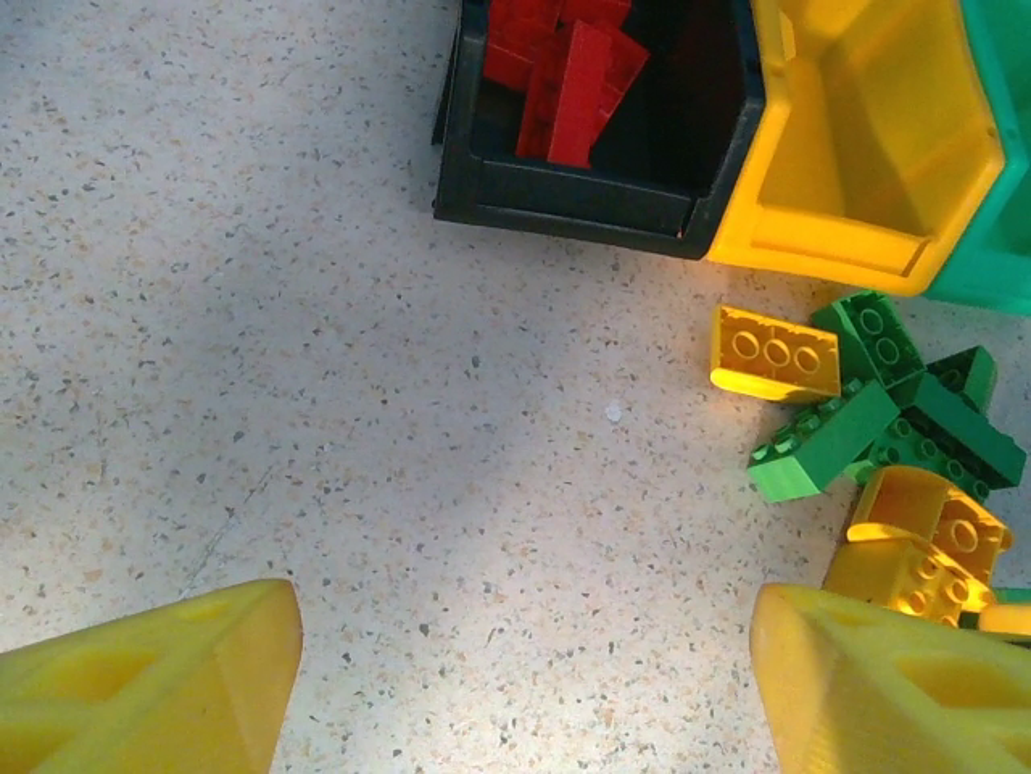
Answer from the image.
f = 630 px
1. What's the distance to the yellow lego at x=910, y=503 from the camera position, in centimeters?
It's 26.0 cm away.
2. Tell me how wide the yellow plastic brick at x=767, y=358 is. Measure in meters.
Something like 0.037 m.
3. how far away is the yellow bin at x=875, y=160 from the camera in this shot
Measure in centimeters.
Its depth is about 32.8 cm.
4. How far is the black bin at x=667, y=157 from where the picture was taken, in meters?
The depth is 0.296 m.
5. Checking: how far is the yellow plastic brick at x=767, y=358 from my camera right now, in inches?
It's about 10.9 in away.
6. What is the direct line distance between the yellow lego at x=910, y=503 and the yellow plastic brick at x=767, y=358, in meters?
I get 0.083 m.
